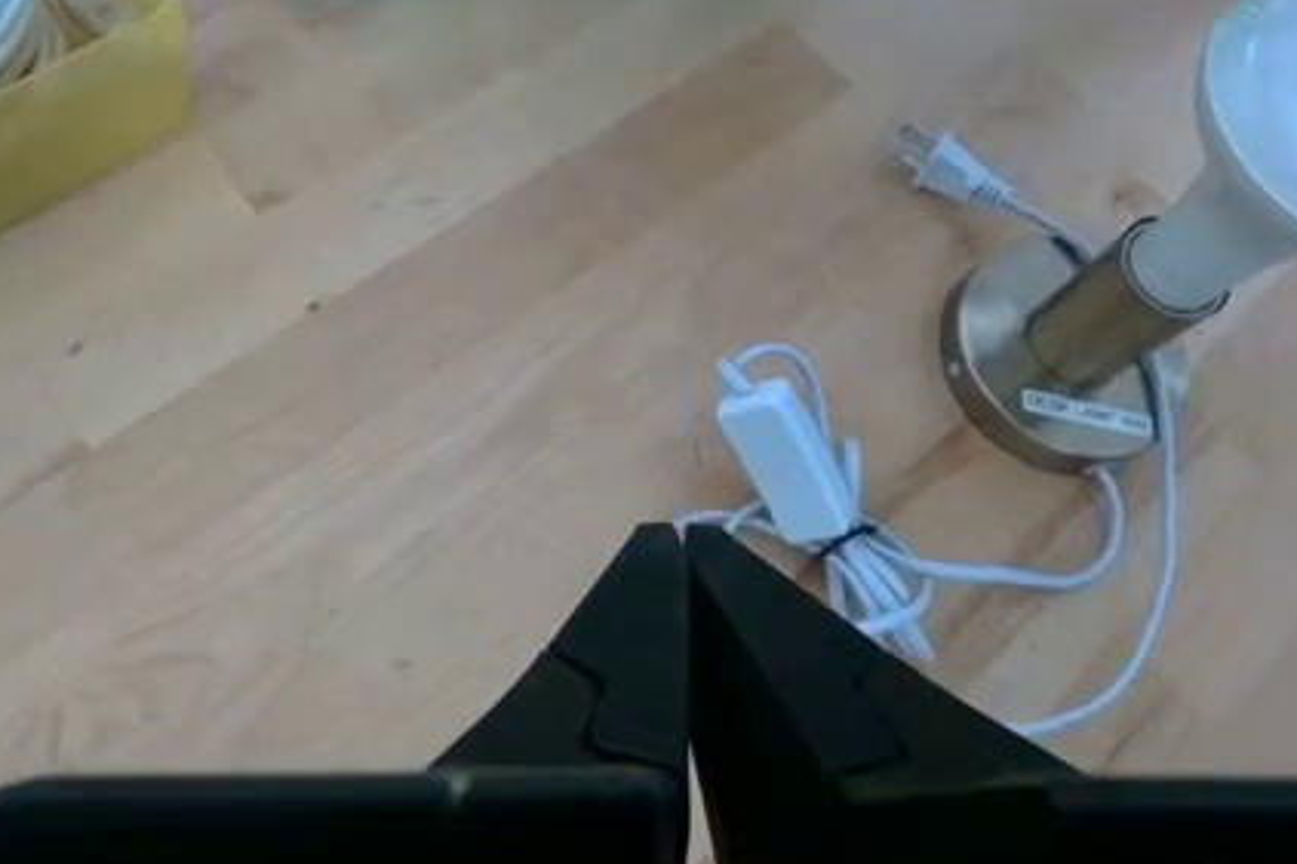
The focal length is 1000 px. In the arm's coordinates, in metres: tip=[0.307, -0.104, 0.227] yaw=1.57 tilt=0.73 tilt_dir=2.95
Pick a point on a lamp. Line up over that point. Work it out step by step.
Lamp: pixel (1283, 161)
Going straight down, the gripper lands at: (495, 698)
Offset right in the image ≈ 0.183 m
Offset up in the image ≈ 0.121 m
Image right, in the arm's axes = (cos(yaw), sin(yaw)) = (cos(1.57), sin(1.57)) = (0.001, 1.000)
Image up, in the arm's axes = (-sin(yaw), cos(yaw)) = (-1.000, 0.001)
Move = offset right × image right + offset up × image up = 0.183 × (0.001, 1.000) + 0.121 × (-1.000, 0.001) = (-0.121, 0.183) m
Goal = tip + move = (0.307, -0.104) + (-0.121, 0.183) = (0.186, 0.079) m
Length of the move = √((-0.121)² + 0.183²) = 0.219 m
Lined up to begin with (within 0.02 m)? 0.219 ≥ 0.02, so no
